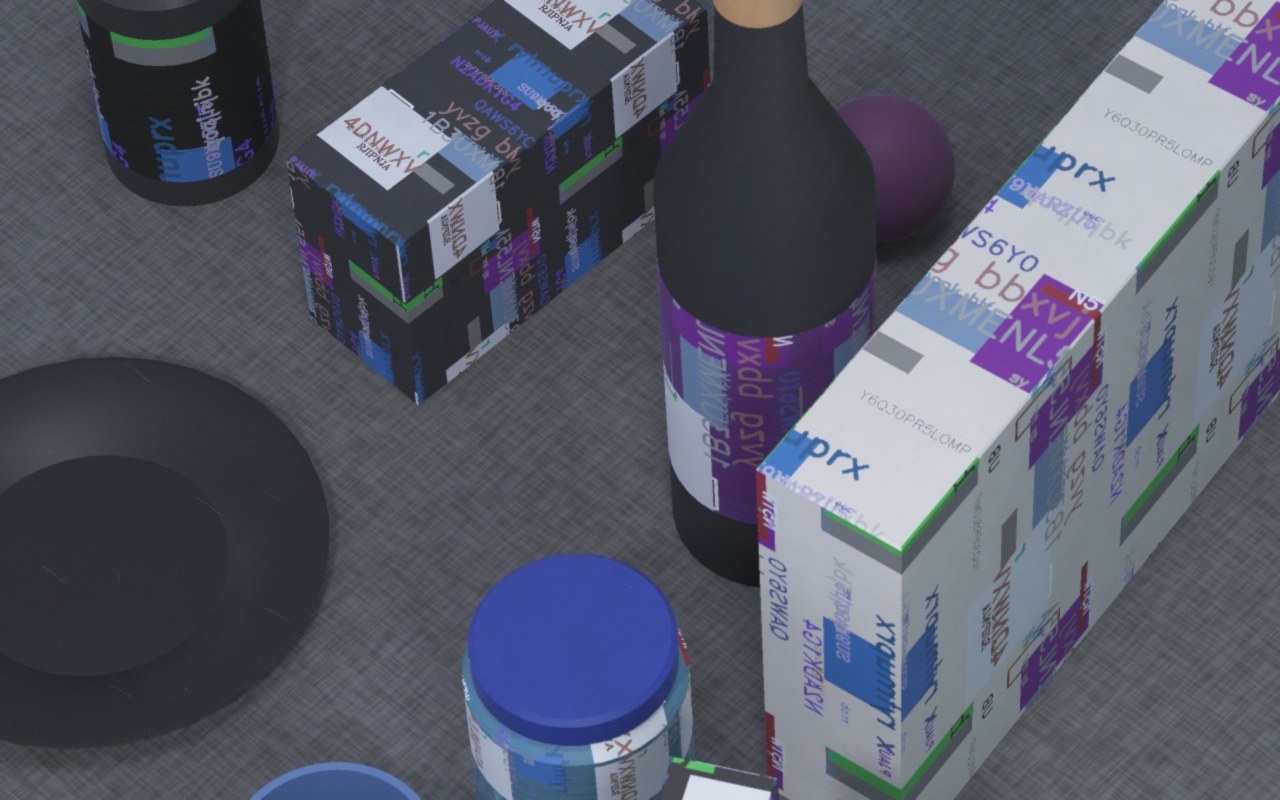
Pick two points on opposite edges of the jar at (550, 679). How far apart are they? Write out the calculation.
Actual span: about 7.5 cm
Endpoints: (463, 685), (689, 671)
Span in the image = sqrt((689 - 463)^2 + (685 - 671)^2) = 226 px
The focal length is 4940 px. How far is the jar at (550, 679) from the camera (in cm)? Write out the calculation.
Depth = focal length * actual span / span in the image = 4940 * 7.5 / 226 = 163.9 cm
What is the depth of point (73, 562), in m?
1.82
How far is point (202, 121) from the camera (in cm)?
189.3
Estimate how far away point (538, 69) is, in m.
1.84
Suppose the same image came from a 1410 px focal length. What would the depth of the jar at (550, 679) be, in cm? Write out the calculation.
Depth = focal length * actual span / span in the image = 1410 * 7.5 / 226 = 46.8 cm
